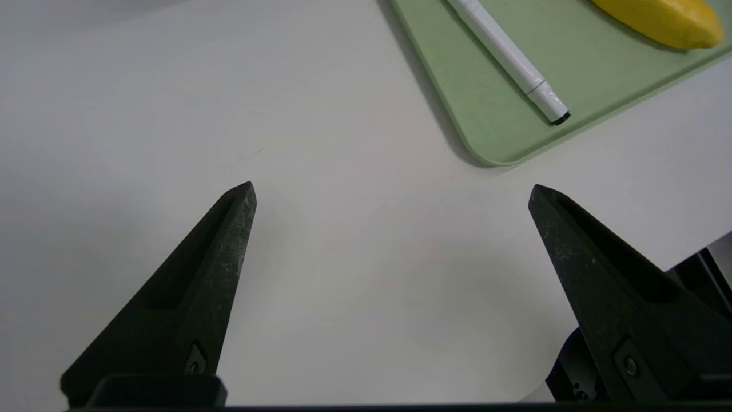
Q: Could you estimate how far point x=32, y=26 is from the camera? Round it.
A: 26 cm
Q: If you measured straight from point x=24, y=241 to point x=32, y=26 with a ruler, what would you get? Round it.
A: 15 cm
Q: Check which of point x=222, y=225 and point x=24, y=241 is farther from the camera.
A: Point x=24, y=241
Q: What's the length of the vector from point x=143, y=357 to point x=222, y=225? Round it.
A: 4 cm
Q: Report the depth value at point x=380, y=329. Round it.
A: 27 cm
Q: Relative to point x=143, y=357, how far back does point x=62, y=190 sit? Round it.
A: 19 cm
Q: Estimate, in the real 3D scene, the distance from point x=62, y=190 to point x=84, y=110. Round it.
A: 6 cm
